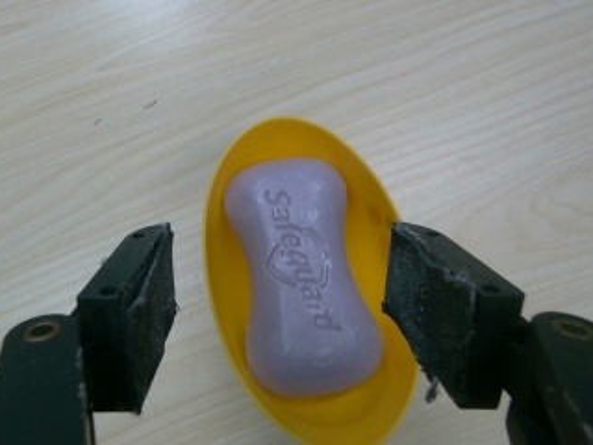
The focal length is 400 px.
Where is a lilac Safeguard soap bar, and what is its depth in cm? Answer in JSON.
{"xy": [314, 345], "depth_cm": 13.9}
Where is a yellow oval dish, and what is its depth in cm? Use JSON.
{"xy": [353, 416], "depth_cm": 14.4}
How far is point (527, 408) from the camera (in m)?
0.065
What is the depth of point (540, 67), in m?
0.229
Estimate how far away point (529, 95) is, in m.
0.225
